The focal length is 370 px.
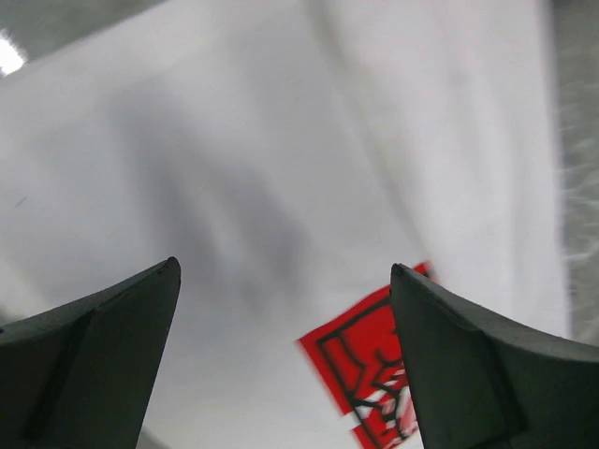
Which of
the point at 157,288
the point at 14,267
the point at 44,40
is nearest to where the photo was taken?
the point at 157,288

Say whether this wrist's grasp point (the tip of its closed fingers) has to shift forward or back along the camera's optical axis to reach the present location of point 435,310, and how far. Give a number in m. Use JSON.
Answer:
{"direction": "back", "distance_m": 0.050}

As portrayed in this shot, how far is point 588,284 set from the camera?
385 millimetres

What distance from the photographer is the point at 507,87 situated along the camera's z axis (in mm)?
257

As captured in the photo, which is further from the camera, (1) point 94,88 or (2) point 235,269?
(2) point 235,269

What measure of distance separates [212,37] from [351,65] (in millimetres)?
80

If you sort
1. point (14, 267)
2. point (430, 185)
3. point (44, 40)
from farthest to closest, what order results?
point (430, 185) > point (14, 267) > point (44, 40)

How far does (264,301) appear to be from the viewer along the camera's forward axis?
0.251 meters

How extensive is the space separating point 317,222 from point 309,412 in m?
0.172

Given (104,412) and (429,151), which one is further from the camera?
(429,151)

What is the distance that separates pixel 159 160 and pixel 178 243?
0.164ft

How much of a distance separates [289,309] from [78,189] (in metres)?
0.152

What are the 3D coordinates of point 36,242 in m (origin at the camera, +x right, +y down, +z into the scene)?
(-0.137, 0.008, 0.190)

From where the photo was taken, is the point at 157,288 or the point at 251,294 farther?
the point at 251,294

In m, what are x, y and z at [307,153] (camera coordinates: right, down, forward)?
(0.006, -0.044, 0.223)

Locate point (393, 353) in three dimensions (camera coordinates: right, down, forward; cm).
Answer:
(8.2, 10.9, 31.4)

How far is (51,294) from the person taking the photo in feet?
0.661

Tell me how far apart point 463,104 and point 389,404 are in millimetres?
266

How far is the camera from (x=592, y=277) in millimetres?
382

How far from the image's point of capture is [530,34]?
24.7cm

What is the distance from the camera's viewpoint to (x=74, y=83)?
0.171 meters

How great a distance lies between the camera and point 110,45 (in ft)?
0.559

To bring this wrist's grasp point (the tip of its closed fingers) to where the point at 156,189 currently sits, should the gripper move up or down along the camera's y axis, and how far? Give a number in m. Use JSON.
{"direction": "up", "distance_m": 0.038}

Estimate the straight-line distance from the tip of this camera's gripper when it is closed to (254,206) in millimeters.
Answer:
83

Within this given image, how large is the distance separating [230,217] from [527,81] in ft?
0.759

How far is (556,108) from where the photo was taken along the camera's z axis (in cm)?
27.9

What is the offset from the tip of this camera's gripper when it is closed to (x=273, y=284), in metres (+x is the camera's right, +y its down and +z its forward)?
(-0.011, 0.022, 0.100)
